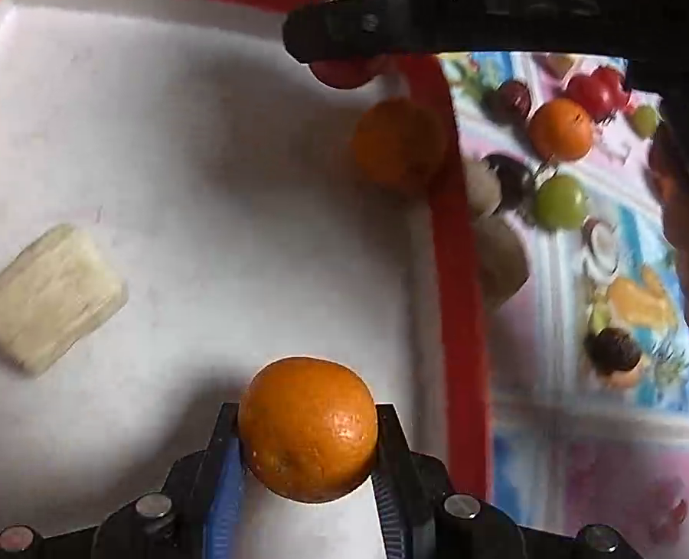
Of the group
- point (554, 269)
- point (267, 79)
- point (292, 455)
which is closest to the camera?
point (292, 455)

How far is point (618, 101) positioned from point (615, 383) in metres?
0.19

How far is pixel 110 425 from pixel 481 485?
4.17 inches

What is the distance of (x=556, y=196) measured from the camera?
0.654 ft

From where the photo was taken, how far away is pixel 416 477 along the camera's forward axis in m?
0.09

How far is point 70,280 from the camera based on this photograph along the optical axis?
0.10m

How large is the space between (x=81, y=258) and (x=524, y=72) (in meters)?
0.27

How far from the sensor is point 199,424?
0.407ft

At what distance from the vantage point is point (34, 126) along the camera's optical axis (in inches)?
5.27

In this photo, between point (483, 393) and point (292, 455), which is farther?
point (483, 393)

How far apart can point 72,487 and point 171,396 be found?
0.130 feet

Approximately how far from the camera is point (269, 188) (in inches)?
6.27

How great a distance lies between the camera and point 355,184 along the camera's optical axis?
0.17 metres

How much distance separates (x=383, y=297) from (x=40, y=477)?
123mm

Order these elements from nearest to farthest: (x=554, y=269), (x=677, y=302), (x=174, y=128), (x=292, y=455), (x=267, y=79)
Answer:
(x=292, y=455) < (x=174, y=128) < (x=267, y=79) < (x=554, y=269) < (x=677, y=302)

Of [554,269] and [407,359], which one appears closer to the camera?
[407,359]

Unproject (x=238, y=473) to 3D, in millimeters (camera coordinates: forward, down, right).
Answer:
(98, 44, -23)

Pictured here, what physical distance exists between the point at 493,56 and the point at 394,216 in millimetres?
153

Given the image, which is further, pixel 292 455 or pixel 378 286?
pixel 378 286

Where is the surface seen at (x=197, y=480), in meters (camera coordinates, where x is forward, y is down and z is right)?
(0.083, 0.039, -0.028)

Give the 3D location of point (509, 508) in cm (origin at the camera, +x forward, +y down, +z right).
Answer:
(15.7, 8.6, 6.4)

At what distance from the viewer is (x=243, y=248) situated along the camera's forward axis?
0.486 ft

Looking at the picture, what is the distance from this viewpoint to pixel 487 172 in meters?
0.18
